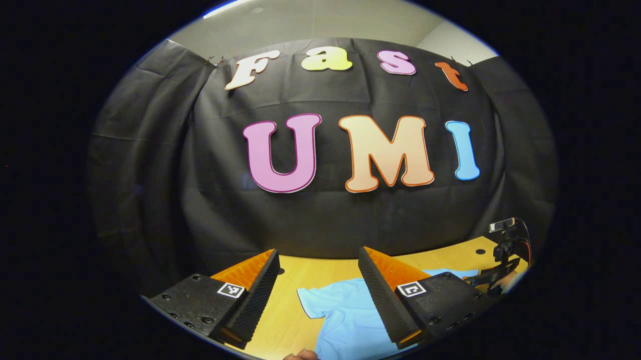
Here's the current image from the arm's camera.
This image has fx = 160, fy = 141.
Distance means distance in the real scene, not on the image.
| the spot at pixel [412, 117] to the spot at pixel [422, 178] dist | 0.266 meters |
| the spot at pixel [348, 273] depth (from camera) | 0.454 meters |
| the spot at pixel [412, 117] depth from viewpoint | 0.496 meters |
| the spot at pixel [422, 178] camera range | 0.487 meters |
